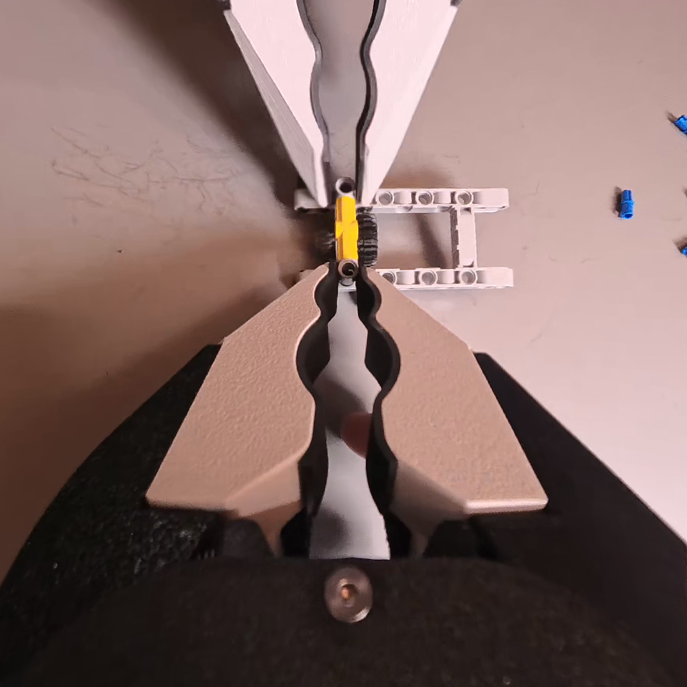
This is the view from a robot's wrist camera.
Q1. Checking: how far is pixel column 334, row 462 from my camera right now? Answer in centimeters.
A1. I'd say 15.5 cm.

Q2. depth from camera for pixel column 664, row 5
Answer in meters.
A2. Pixel column 664, row 5 sits about 0.232 m away.

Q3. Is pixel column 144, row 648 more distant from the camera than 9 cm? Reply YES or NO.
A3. NO

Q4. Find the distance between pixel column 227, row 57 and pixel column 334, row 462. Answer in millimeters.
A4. Straight line: 183 mm.

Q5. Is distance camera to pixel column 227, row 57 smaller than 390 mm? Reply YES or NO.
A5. YES

